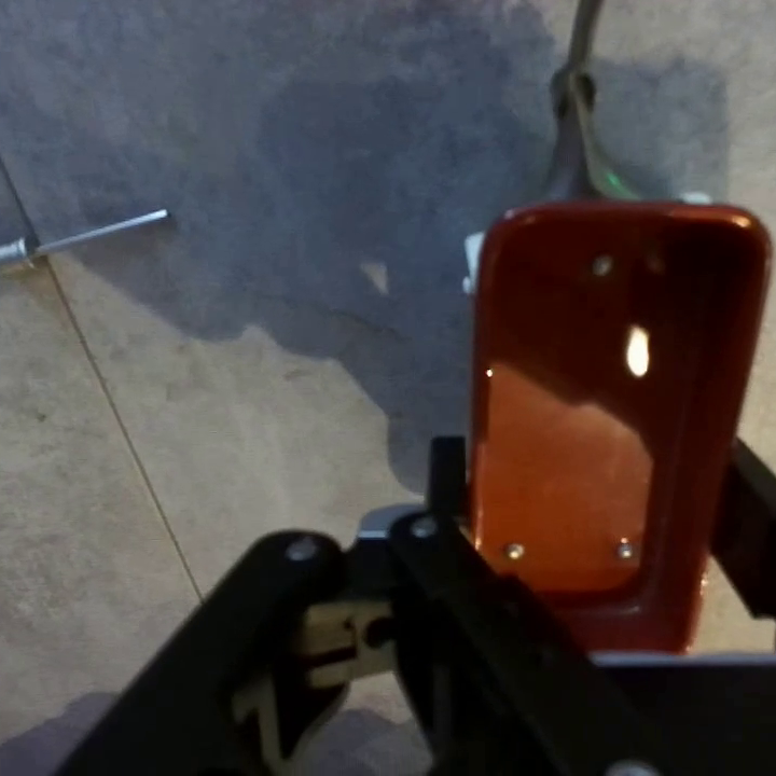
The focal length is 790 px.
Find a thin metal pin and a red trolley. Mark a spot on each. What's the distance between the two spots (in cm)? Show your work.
Thin metal pin: at (102, 231), depth ≈ 16.8 cm
Red trolley: at (614, 432), depth ≈ 16.0 cm
Difference in the image plane ≈ 11.5 cm
Depth difference = 16.8 - 16.0 = 0.8 cm
Total distance = sqrt(difference in the image plane^2 + depth difference^2) = sqrt(11.5^2 + 0.8^2) = 11.5 cm
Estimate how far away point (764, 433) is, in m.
0.19
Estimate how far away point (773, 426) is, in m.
0.19
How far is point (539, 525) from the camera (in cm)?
16.8
